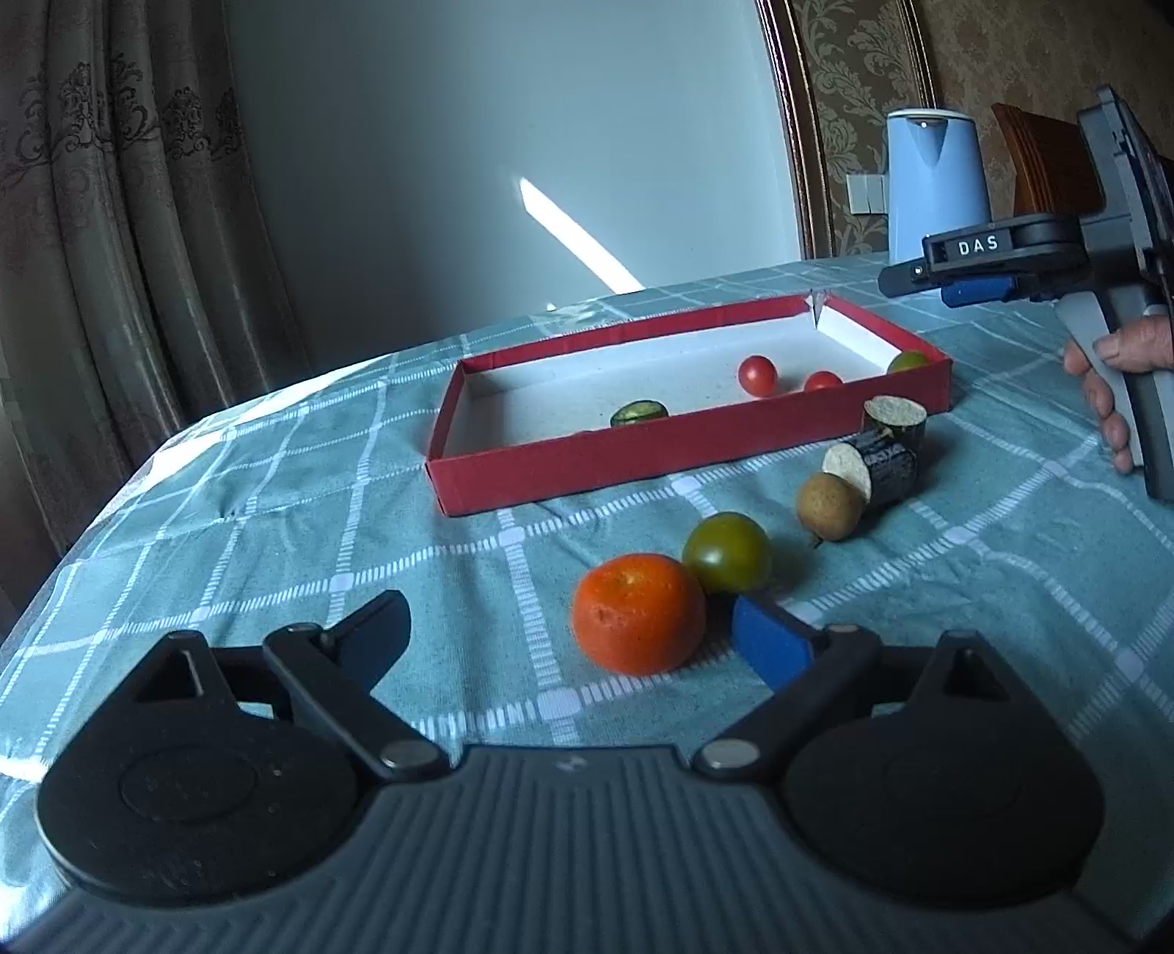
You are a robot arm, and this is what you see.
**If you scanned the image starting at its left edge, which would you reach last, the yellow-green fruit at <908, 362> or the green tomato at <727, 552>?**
The yellow-green fruit.

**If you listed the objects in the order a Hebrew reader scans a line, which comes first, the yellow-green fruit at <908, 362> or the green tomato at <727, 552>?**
The yellow-green fruit.

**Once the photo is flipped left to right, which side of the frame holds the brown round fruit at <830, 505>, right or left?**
Left.

